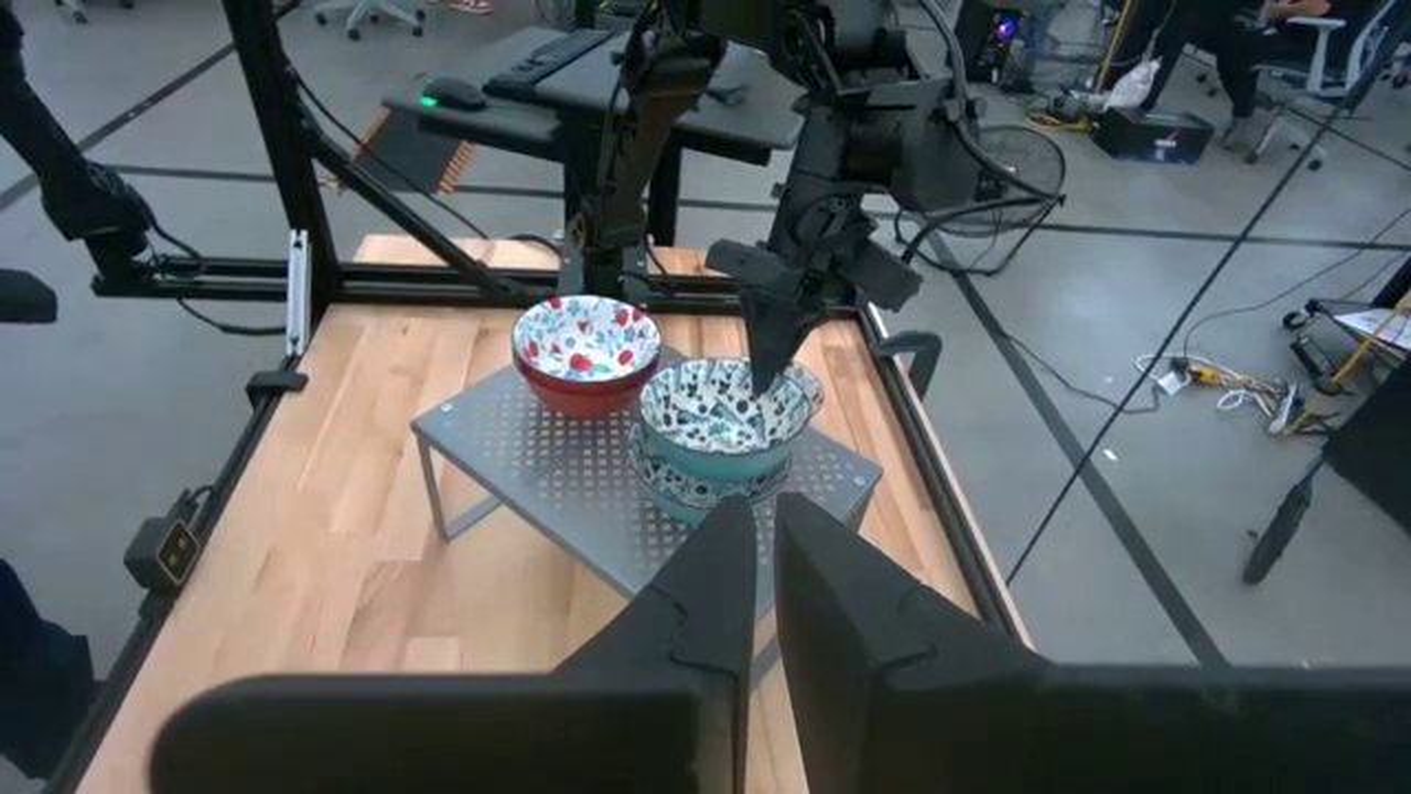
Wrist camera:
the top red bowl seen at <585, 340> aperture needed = 11.8 centimetres.
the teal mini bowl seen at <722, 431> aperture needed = 11.9 centimetres.
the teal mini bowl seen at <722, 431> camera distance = 50.1 centimetres.
